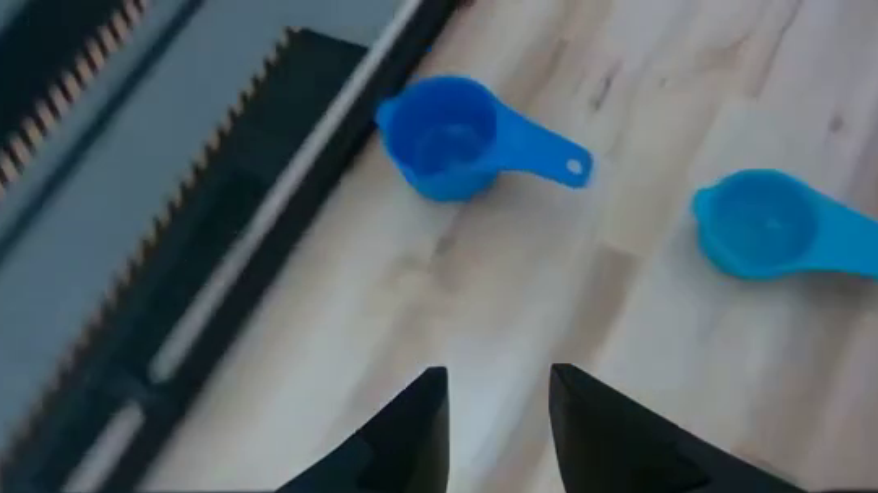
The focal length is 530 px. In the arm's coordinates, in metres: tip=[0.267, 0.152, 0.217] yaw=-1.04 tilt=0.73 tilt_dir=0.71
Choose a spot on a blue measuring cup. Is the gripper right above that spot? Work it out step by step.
Blue measuring cup: at (778, 229)
Where the gripper would land: (528, 462)
Gap right in the picture ≈ 0.161 m
Gap up in the picture ≈ 0.135 m
Picture right, in the arm's axes = (cos(yaw), sin(yaw)) = (cos(-1.04), sin(-1.04)) = (0.506, -0.862)
Picture up, in the arm's axes = (-sin(yaw), cos(yaw)) = (0.862, 0.506)
Move = gap right · picture right + gap up · picture up = 0.161 · (0.506, -0.862) + 0.135 · (0.862, 0.506) = (0.198, -0.070) m
Target = tip + move = (0.267, 0.152) + (0.198, -0.070) = (0.465, 0.082) m
Distance to move = √(0.198² + (-0.070)²) = 0.210 m
Lined up (within 0.02 m)? 0.210 ≥ 0.02, so no
